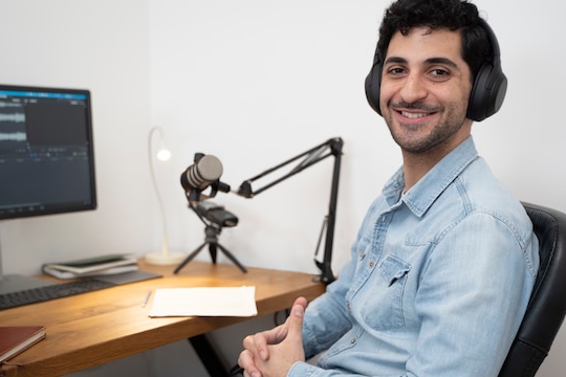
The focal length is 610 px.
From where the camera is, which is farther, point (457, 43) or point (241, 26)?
point (241, 26)

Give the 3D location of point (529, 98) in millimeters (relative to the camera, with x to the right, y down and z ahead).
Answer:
(596, -217, 1494)

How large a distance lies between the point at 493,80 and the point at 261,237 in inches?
42.5

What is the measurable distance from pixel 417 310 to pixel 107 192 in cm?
140

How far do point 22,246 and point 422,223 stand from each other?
1297 millimetres

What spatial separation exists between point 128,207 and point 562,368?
1467 millimetres

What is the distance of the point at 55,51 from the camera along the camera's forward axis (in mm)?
1915

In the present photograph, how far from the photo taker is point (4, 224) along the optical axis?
1.82 metres

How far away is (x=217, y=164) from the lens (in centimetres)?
164

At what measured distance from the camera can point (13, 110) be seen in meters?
1.61

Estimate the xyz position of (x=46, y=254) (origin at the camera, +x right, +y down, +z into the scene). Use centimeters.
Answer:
(-75, 21, 192)

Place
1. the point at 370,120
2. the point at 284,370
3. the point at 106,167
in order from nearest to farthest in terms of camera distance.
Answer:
1. the point at 284,370
2. the point at 370,120
3. the point at 106,167

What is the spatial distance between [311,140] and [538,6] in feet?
2.39

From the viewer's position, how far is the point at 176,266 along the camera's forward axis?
2.00 m

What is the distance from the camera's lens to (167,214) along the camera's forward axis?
2.29 m

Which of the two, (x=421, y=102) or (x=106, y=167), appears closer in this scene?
(x=421, y=102)

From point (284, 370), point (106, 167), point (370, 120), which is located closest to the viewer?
point (284, 370)

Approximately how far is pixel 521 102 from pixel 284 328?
80 centimetres

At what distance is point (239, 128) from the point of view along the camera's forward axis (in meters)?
2.06

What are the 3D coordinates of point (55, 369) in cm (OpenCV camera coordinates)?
(-42, 34, 112)

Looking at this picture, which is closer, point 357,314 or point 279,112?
point 357,314

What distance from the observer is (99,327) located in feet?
4.26

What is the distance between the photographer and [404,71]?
48.4 inches
